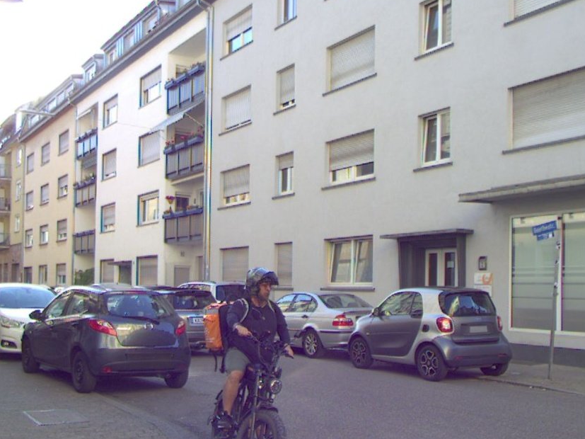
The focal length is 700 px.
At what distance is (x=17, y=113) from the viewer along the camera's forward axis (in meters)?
54.1

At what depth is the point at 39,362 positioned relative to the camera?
11612mm

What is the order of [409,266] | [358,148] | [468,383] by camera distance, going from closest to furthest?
[468,383] < [409,266] < [358,148]

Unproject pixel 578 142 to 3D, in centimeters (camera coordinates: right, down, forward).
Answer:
(550, -140, 1442)

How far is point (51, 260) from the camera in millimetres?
44741

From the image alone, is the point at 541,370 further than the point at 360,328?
No

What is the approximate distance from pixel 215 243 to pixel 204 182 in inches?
98.9

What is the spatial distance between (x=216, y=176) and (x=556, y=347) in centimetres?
1516

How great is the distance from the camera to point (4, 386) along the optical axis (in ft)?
28.9

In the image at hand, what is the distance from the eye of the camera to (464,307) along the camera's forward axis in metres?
12.2

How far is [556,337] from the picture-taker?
47.3ft

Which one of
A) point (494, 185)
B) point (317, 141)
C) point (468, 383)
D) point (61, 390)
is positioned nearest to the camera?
point (61, 390)

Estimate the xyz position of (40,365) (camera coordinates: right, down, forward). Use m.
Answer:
(-4.21, 2.32, 11.13)

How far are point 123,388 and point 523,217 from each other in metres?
9.69

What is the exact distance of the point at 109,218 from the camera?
3679cm

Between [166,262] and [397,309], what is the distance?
19.3m

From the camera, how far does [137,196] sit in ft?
109

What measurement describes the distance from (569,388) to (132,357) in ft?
21.2

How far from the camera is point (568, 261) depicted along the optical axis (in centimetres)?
1449

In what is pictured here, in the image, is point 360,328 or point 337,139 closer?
point 360,328

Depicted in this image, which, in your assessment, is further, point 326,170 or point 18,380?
point 326,170

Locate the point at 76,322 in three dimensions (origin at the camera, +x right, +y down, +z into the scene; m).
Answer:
(-2.97, 1.35, 9.21)

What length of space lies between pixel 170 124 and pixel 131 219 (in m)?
5.19
